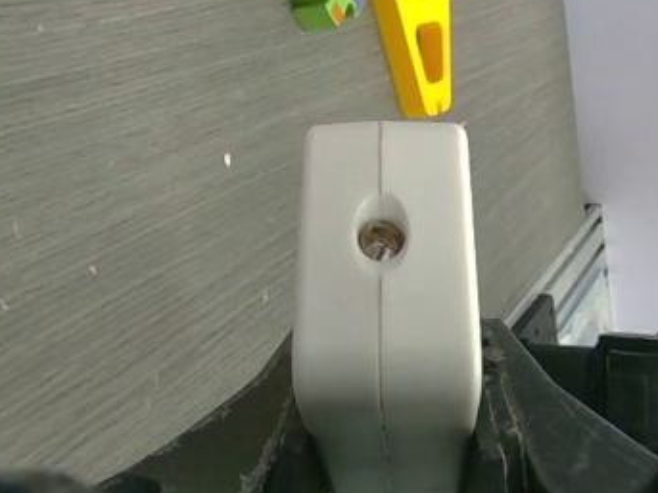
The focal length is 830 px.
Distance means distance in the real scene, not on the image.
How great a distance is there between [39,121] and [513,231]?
431 millimetres

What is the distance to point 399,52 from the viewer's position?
449 mm

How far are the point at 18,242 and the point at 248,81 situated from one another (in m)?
0.13

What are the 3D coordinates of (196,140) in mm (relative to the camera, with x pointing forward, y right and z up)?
(328, -50, 41)

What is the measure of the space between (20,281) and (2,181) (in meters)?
0.03

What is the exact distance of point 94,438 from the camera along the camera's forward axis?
0.942ft

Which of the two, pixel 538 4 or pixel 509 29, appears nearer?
pixel 509 29

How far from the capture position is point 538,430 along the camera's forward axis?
0.09 m

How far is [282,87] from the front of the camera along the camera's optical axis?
1.227 ft

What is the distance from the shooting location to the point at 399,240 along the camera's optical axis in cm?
9.6

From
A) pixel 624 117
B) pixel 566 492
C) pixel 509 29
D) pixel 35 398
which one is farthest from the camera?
pixel 624 117

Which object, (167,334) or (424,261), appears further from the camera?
(167,334)

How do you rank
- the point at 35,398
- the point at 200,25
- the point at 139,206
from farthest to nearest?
the point at 200,25 > the point at 139,206 > the point at 35,398

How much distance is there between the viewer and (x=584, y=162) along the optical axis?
0.83 metres

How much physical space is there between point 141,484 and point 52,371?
0.684ft

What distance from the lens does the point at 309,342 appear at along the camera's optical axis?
0.09 metres

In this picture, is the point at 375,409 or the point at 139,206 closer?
the point at 375,409

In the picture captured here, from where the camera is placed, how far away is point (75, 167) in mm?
279

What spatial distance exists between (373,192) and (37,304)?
0.20 metres

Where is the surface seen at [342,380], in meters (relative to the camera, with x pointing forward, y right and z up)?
(0.093, 0.002, -0.015)

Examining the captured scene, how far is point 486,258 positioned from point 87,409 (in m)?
0.36

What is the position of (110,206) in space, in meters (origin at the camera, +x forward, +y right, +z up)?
(0.291, -0.073, 0.014)

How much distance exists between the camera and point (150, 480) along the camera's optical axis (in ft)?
0.26
